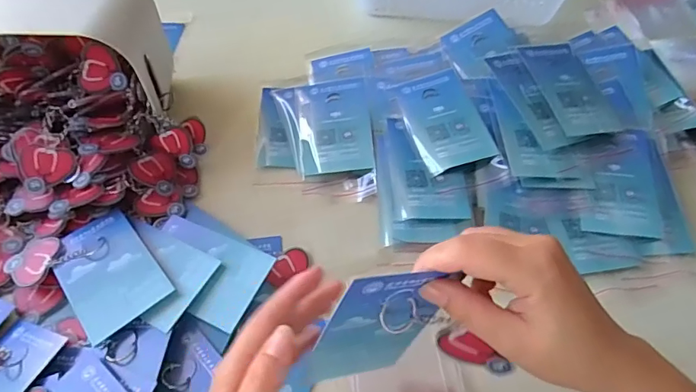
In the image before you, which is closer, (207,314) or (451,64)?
(207,314)

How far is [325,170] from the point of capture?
54.5 centimetres

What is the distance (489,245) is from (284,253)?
0.910 feet

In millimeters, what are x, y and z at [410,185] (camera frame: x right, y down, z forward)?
(67, -11, 511)

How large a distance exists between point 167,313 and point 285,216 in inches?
6.09

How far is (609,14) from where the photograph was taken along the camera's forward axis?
0.72 meters

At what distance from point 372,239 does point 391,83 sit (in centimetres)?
21.0

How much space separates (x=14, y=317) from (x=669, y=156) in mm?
721

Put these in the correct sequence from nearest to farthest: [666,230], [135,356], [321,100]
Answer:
1. [135,356]
2. [666,230]
3. [321,100]

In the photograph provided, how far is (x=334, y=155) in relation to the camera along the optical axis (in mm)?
552

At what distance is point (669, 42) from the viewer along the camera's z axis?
70.1 cm

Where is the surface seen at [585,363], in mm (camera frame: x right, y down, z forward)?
(126, 88, 251)

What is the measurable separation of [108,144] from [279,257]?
8.59 inches

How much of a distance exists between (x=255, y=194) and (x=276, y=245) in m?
0.07

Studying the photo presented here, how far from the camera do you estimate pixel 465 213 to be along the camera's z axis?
496mm

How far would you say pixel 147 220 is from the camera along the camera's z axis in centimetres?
50.9

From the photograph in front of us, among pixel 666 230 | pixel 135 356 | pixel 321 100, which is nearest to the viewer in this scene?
pixel 135 356

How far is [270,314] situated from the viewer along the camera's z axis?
292mm

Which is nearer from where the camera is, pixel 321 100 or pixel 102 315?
pixel 102 315

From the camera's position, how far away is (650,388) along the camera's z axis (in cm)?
26.0

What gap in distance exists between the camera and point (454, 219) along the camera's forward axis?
0.49 meters

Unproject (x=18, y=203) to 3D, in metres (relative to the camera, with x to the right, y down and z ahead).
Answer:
(-0.351, 0.008, 0.506)
